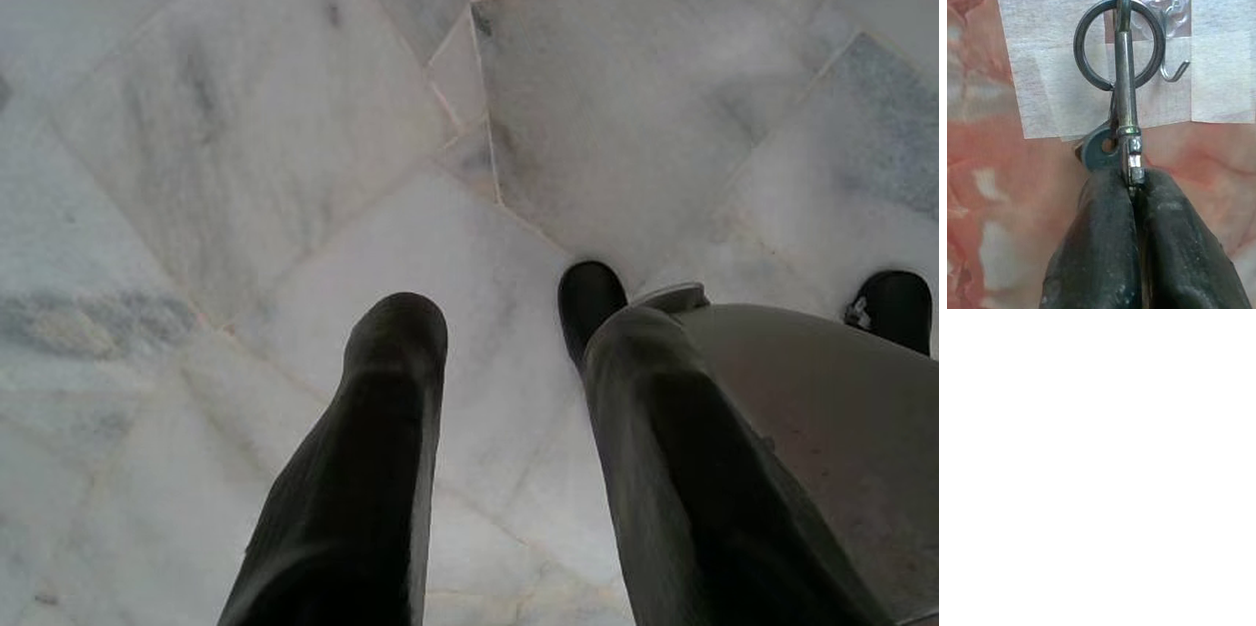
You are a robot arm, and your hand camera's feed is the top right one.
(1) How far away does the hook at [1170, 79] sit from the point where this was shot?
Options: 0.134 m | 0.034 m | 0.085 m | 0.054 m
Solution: 0.134 m
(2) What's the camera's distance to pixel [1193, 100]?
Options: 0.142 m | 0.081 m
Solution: 0.142 m
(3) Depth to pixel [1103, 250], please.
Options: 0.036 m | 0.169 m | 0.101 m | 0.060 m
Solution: 0.060 m
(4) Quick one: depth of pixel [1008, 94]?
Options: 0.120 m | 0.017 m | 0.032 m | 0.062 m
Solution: 0.120 m
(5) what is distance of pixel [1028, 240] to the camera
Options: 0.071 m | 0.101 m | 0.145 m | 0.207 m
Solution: 0.145 m
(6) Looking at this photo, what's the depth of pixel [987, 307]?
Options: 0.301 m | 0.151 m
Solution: 0.151 m
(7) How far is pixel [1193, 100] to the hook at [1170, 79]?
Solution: 0.015 m
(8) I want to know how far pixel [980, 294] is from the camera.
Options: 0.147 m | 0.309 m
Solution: 0.147 m
